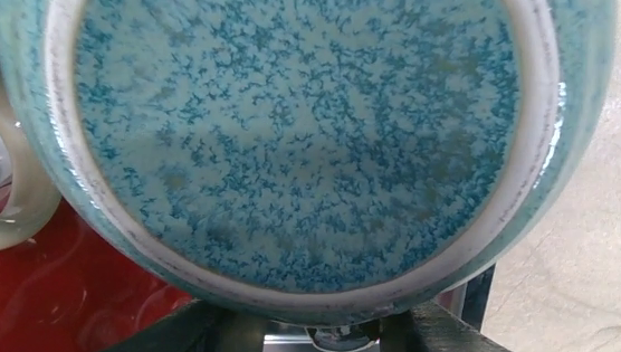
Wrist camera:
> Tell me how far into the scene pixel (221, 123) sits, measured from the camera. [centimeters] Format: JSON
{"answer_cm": 7.8}
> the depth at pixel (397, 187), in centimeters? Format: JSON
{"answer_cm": 7.9}
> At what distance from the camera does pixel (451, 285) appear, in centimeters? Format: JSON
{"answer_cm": 8.8}
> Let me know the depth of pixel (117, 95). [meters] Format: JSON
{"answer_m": 0.078}
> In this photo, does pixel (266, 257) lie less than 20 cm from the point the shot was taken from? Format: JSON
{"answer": true}
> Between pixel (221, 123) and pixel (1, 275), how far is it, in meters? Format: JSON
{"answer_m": 0.096}
